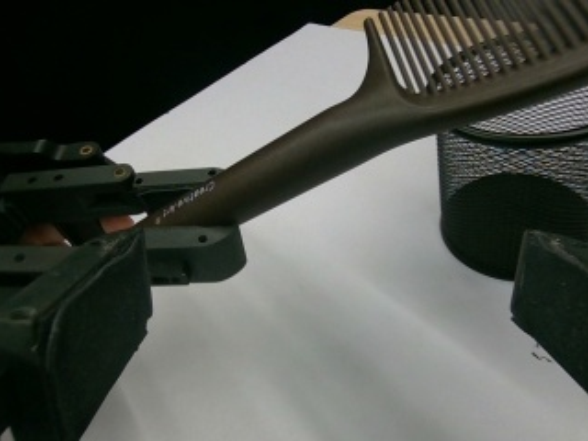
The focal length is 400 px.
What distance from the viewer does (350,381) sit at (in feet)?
0.677

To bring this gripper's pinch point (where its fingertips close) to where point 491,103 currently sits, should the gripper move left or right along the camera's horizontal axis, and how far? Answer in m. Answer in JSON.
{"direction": "right", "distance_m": 0.041}

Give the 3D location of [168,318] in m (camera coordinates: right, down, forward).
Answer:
(-0.086, 0.067, 0.273)

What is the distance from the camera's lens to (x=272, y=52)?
1.755 ft

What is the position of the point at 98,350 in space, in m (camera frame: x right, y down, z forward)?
(-0.033, 0.022, 0.067)

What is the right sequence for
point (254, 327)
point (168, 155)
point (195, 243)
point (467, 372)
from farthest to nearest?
1. point (168, 155)
2. point (254, 327)
3. point (467, 372)
4. point (195, 243)

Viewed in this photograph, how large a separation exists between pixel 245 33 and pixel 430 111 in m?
1.115

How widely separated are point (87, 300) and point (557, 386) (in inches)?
7.79

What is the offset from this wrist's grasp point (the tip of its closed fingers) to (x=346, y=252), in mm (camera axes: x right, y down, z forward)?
(25, 15, 153)

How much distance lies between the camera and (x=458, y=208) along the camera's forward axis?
21.0cm

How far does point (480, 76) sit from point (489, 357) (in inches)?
5.68

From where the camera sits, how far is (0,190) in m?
0.156

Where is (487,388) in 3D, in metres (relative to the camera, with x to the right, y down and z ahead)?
(0.090, 0.078, 0.184)

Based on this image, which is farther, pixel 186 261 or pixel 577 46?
pixel 186 261

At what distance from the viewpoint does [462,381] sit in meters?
0.190

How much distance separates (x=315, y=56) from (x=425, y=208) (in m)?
0.298

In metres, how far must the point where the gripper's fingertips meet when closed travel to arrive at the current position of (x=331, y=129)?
0.032

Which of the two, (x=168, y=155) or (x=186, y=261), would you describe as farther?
(x=168, y=155)

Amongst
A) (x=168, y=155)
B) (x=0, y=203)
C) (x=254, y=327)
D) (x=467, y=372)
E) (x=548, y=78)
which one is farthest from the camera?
(x=168, y=155)

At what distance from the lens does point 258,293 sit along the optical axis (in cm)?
26.4

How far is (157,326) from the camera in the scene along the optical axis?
0.271 m

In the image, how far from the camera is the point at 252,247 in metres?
0.295

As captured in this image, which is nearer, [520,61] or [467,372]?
[520,61]

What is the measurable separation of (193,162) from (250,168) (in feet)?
0.969

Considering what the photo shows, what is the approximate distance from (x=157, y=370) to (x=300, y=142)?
0.194 metres

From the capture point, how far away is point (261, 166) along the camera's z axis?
121 mm

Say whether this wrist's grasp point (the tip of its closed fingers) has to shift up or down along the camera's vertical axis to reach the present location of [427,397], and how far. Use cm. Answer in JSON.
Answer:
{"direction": "down", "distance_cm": 7.8}
